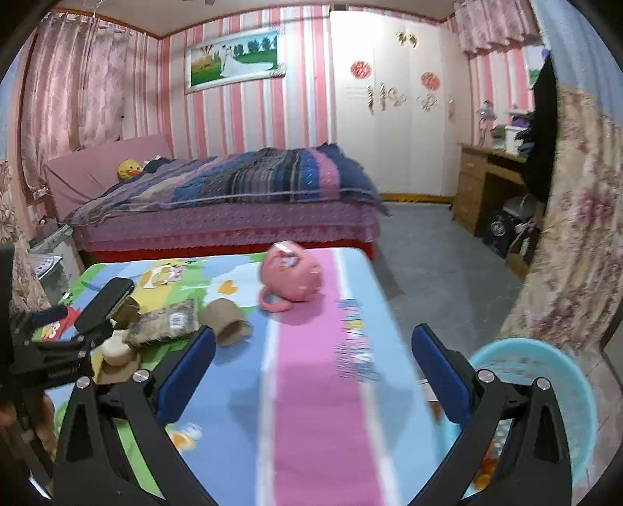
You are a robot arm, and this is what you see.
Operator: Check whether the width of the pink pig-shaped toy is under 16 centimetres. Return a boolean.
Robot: True
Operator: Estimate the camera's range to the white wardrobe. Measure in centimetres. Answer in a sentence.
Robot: I'd say 208 centimetres.
